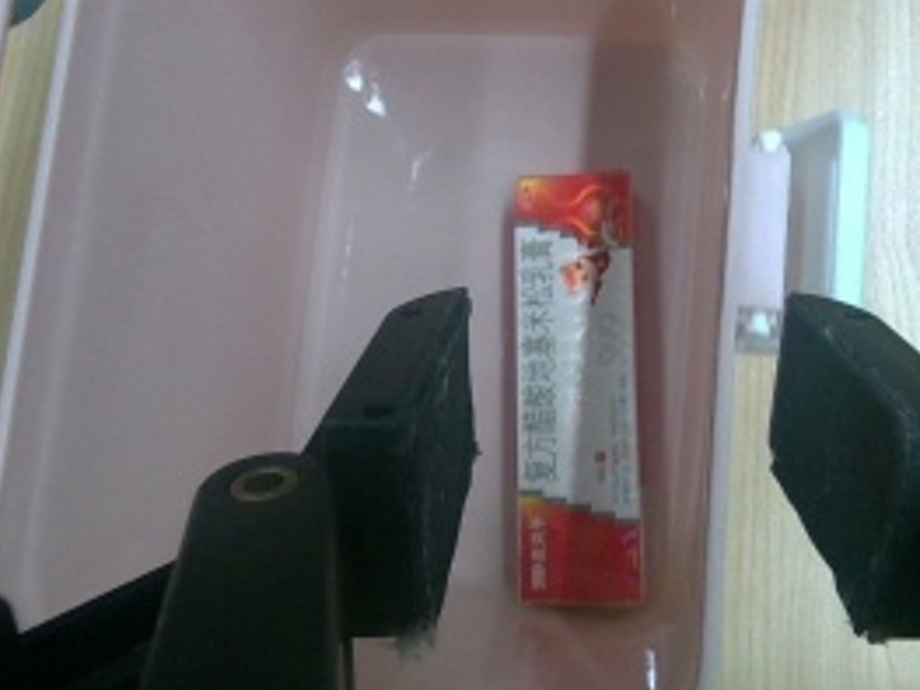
the red packet @ (575, 208) span across:
0.04 meters
real length of the red packet @ (575, 208):
0.14 meters
